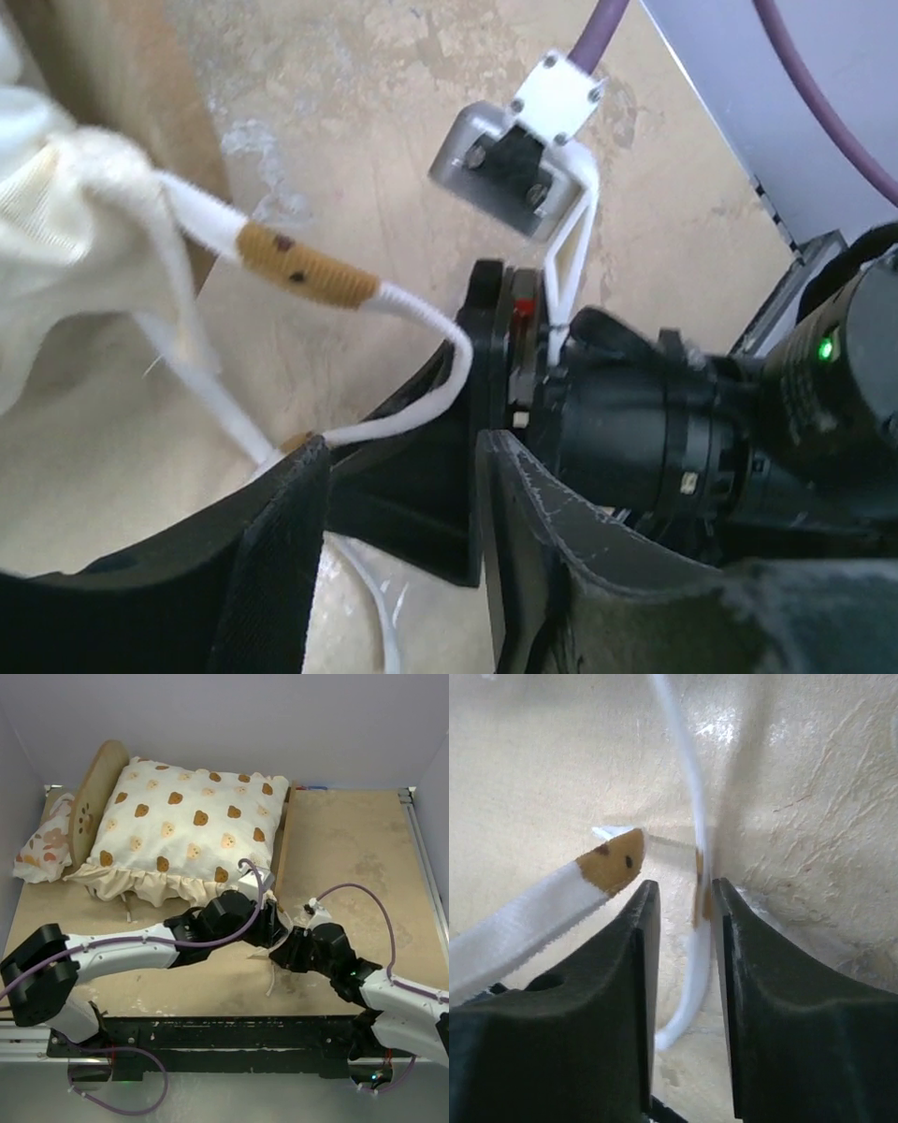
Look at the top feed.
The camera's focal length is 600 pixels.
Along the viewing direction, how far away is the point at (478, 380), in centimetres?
18.1 cm.
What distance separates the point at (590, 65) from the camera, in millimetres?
148 mm.
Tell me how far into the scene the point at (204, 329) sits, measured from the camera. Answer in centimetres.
26.5 cm.
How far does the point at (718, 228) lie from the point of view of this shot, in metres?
0.460 m.
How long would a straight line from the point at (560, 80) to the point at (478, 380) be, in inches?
3.3 in.
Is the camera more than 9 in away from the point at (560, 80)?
No.
